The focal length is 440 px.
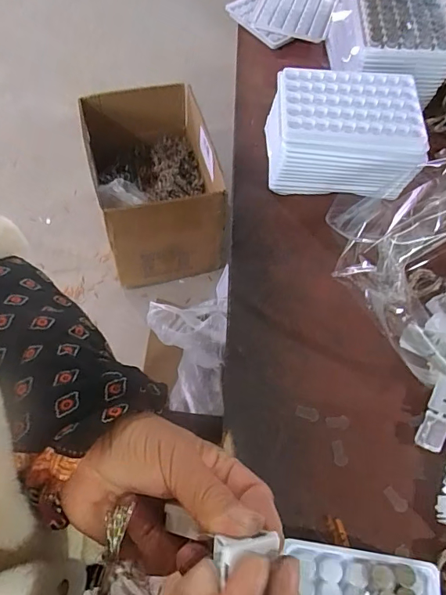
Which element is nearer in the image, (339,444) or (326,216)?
(339,444)

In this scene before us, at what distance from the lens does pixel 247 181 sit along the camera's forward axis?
0.431 metres

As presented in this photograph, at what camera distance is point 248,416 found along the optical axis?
33.3cm

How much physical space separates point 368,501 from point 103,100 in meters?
1.131

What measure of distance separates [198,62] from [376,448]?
65.73 inches

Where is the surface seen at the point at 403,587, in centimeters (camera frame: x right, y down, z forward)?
(10.4, 16.8, 25.3)

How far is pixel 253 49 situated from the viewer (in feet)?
1.803

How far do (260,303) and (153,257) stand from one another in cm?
75.0

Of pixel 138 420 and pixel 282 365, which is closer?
pixel 138 420

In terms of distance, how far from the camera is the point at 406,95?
400mm

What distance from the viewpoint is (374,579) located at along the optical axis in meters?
0.257

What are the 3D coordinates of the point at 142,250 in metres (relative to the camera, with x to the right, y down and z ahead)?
(-0.191, -0.112, 1.033)

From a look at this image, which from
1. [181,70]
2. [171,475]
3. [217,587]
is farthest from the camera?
[181,70]

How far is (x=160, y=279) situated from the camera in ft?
3.877

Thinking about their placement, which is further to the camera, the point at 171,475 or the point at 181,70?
the point at 181,70

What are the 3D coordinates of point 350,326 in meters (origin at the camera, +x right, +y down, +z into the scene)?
(0.105, 0.024, 0.360)

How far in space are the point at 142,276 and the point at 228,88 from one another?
2.681 ft

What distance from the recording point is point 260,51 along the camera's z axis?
54.6 centimetres

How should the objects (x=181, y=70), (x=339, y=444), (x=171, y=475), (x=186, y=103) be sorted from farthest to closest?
1. (x=181, y=70)
2. (x=186, y=103)
3. (x=339, y=444)
4. (x=171, y=475)

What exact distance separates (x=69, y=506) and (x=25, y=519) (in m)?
0.033

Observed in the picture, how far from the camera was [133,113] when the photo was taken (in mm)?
1177

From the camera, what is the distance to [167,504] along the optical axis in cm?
22.7

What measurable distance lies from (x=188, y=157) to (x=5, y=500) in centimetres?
109.7
